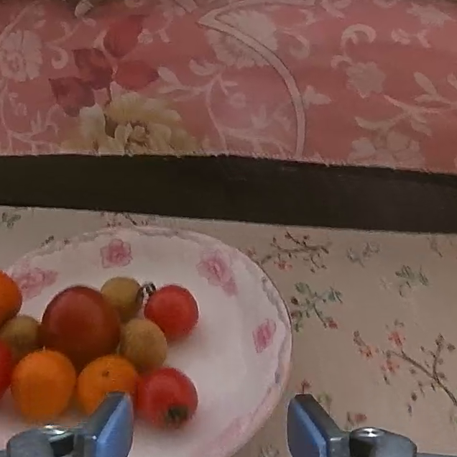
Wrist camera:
**Question:** If someone accidentally deleted half the image and the fruits vanished, which half went, left or right? Return JSON.
**Answer:** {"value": "left"}

**Question:** Bucketing x into two bins where bin 0 is the left half, which does the fruits fall in, column 1 or column 0? Return JSON.
**Answer:** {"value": "column 0"}

